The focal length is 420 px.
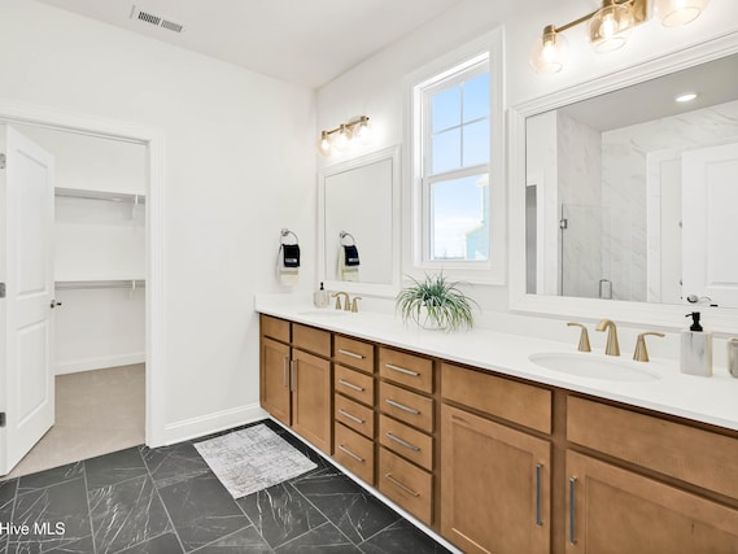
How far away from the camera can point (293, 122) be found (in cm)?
333

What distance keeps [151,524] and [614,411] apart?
200 centimetres

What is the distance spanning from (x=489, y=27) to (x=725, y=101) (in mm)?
1145

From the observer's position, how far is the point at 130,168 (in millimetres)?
4528

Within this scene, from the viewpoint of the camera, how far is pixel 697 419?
1.07m

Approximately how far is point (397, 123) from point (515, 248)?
1216mm

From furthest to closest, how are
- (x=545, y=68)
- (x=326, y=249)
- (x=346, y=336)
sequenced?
1. (x=326, y=249)
2. (x=346, y=336)
3. (x=545, y=68)

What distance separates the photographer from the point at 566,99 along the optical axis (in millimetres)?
1878

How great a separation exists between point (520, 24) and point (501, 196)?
0.82 m

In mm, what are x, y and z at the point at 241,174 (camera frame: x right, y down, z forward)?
(-932, -749, 3050)

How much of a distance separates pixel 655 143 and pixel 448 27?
134 cm

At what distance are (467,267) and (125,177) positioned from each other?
399 centimetres

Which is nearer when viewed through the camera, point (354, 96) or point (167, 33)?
point (167, 33)

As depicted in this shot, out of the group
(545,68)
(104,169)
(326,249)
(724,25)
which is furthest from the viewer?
(104,169)

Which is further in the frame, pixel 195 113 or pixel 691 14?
pixel 195 113

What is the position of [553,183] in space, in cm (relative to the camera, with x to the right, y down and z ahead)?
(84, -43, 194)

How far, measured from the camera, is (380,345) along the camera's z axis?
2.02 m

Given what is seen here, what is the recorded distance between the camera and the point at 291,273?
10.5 ft

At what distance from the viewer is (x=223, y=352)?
301 cm

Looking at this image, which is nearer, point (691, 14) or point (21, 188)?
point (691, 14)

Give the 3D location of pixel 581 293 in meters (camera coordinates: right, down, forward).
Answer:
(0.93, 0.07, 1.85)

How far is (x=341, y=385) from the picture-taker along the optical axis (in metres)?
2.27

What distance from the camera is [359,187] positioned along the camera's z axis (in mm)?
3015
